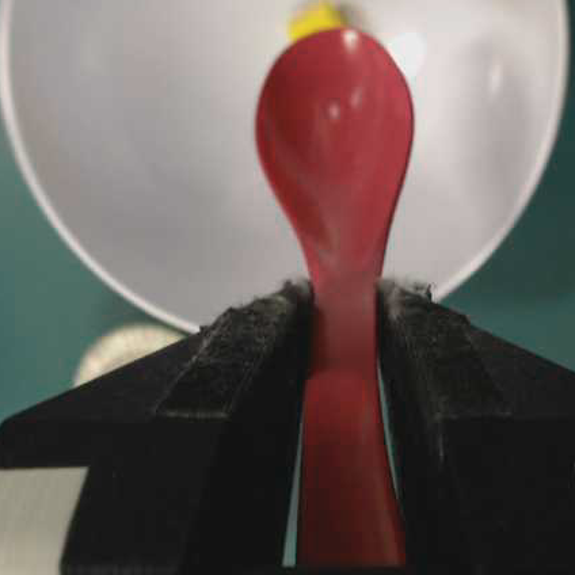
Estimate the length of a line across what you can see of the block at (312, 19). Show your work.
Actual size: about 1.7 cm
Edges: (289, 26), (343, 11)
Size in pixels = sqrt((343 - 289)^2 + (26 - 11)^2) = 56 px
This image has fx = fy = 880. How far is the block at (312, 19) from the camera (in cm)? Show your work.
Distance from the camera = focal length * actual size / size in pixels = 880 * 1.7 / 56 = 26.7 cm
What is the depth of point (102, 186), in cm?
24.5
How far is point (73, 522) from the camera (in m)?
0.07
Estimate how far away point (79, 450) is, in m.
0.08
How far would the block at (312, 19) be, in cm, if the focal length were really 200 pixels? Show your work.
Distance from the camera = focal length * actual size / size in pixels = 200 * 1.7 / 56 = 6.1 cm
